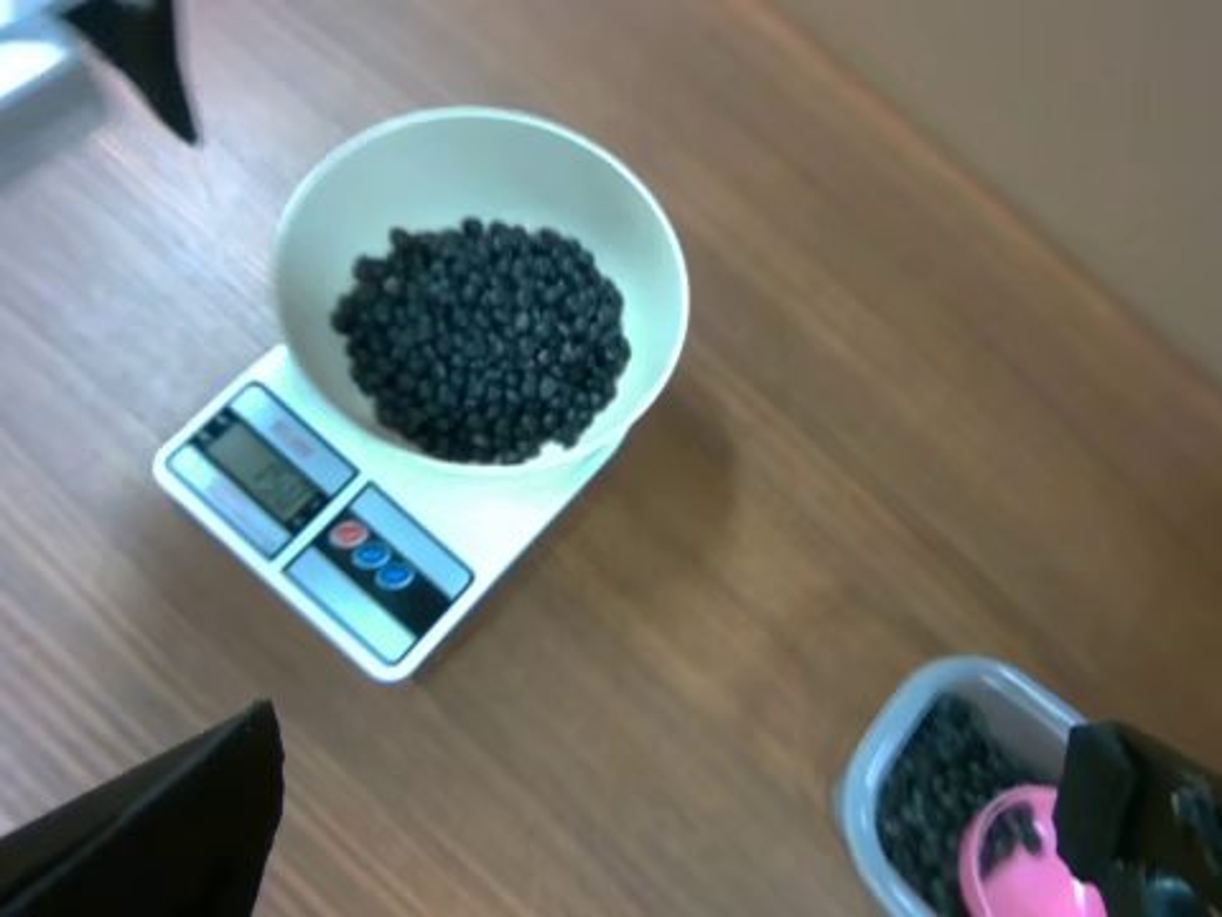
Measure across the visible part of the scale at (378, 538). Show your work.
Real size ≈ 15.0 cm
Edge pixels: (268, 354), (505, 569)
Size in pixels = √((505 − 268)² + (569 − 354)²) = 320 px
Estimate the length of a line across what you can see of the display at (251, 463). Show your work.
Real size ≈ 5.1 cm
Edge pixels: (220, 436), (302, 508)
Size in pixels = √((302 − 220)² + (508 − 436)²) = 109 px
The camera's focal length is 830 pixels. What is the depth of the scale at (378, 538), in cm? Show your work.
Depth = focal length × real size ÷ size in pixels = 830 × 15.0 ÷ 320 = 38.9 cm
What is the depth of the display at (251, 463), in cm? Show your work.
Depth = focal length × real size ÷ size in pixels = 830 × 5.1 ÷ 109 = 38.8 cm
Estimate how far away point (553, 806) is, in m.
0.376
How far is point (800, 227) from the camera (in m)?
0.505
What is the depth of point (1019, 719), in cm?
38.1
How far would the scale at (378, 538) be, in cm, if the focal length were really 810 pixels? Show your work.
Depth = focal length × real size ÷ size in pixels = 810 × 15.0 ÷ 320 = 38.0 cm
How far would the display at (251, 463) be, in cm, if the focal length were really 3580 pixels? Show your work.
Depth = focal length × real size ÷ size in pixels = 3580 × 5.1 ÷ 109 = 167.5 cm
